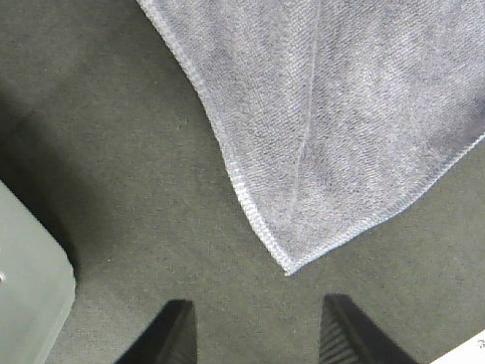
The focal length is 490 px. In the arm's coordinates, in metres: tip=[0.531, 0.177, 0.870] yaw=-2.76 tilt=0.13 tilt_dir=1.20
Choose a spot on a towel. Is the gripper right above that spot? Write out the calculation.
Towel: pixel (356, 105)
Going straight down, the gripper lands at: (273, 147)
Error right in the image ≈ 0.038 m
Error up in the image ≈ 0.022 m
Image right, in the arm's axes = (cos(yaw), sin(yaw)) = (cos(-2.76), sin(-2.76)) = (-0.928, -0.372)
Image up, in the arm's axes = (-sin(yaw), cos(yaw)) = (0.372, -0.928)
Move = error right × image right + error up × image up = 0.038 × (-0.928, -0.372) + 0.022 × (0.372, -0.928) = (-0.027, -0.035) m
Goal = tip + move = (0.531, 0.177) + (-0.027, -0.035) = (0.504, 0.142) m
Distance to move = √((-0.027)² + (-0.035)²) = 0.044 m
Lined up (within 0.02 m)? 0.044 ≥ 0.02, so no
